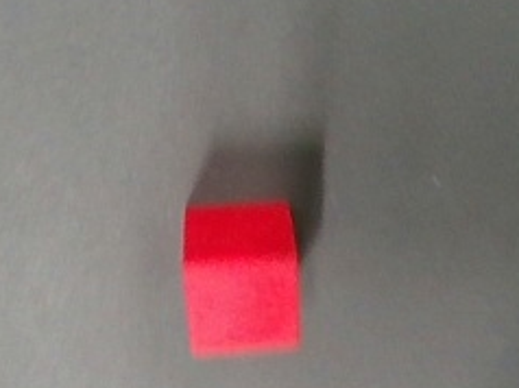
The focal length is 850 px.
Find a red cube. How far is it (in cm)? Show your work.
Location: (238, 245)
Endpoints: (237, 203), (245, 351)
Size in the image = sqrt((245 - 237)**2 + (351 - 203)**2) = 148 px
Real size ~ 4.9 cm
Distance = focal length * real size / size in the image = 850 * 4.9 / 148 = 28.1 cm
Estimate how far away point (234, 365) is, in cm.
31.6
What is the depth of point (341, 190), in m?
0.281
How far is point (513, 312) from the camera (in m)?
0.314
